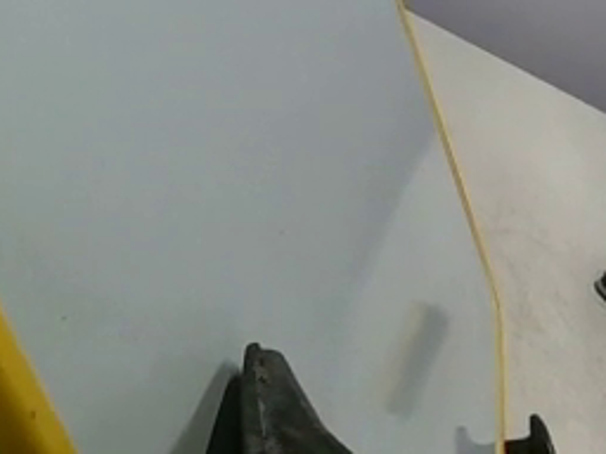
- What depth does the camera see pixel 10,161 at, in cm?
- About 11 cm
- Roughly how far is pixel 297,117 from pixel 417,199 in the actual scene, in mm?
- About 111 mm
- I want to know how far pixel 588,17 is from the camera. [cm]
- About 79 cm
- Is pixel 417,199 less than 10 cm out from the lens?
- No
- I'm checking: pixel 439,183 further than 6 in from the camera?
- Yes
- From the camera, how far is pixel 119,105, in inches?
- About 5 in
